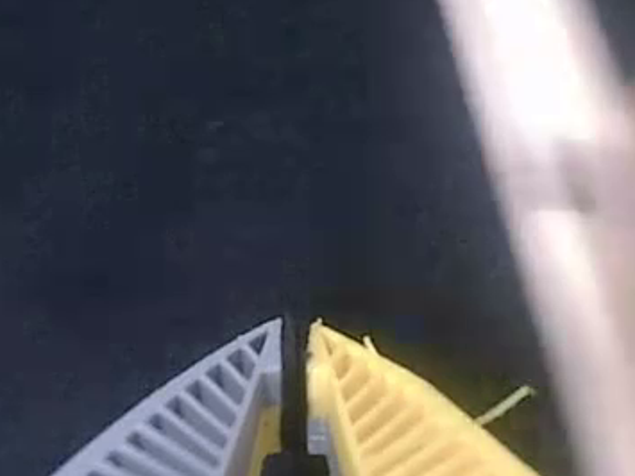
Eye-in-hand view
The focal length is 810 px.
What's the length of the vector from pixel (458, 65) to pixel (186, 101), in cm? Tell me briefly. Measured point to point, pixel (458, 65) and pixel (186, 101) are 4.7 cm apart.
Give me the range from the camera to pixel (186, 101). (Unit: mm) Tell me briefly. The estimated depth of pixel (186, 101) from the camera is 140 mm.
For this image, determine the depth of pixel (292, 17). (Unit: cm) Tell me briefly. The z-distance from the camera to pixel (292, 17) is 14.0 cm.
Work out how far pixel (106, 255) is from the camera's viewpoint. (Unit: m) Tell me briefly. The camera sees pixel (106, 255) at a depth of 0.140 m.
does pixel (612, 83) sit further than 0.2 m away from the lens No.
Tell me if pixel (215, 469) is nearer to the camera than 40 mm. No.
